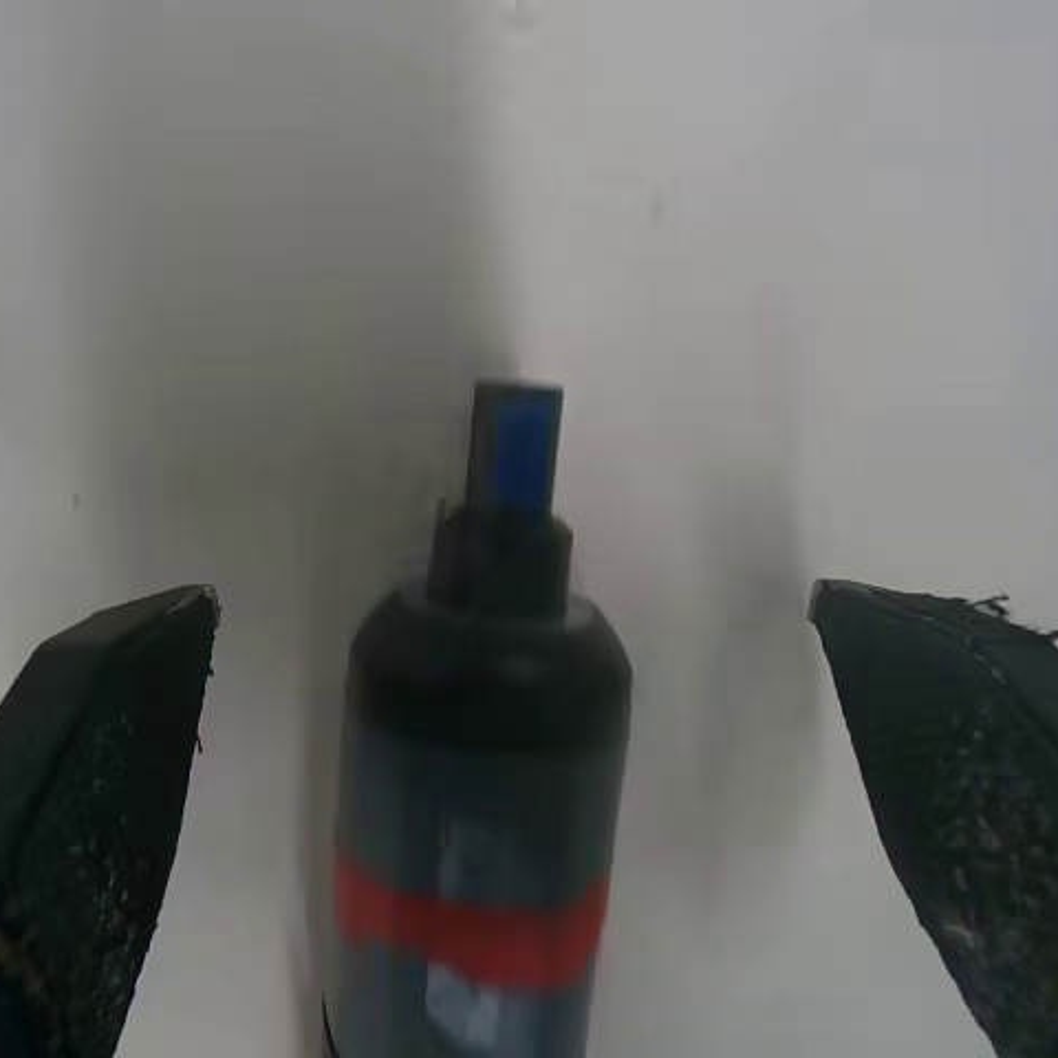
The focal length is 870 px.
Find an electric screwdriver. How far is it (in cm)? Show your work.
Location: (481, 862)
Endpoints: (342, 713), (628, 733)
Span in the image = √((628 − 342)² + (733 − 713)²) = 287 px
True span ≈ 3.1 cm
Distance = focal length × true span / span in the image = 870 × 3.1 / 287 = 9.4 cm
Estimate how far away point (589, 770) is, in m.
0.090
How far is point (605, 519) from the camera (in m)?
0.107
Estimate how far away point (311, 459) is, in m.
0.106
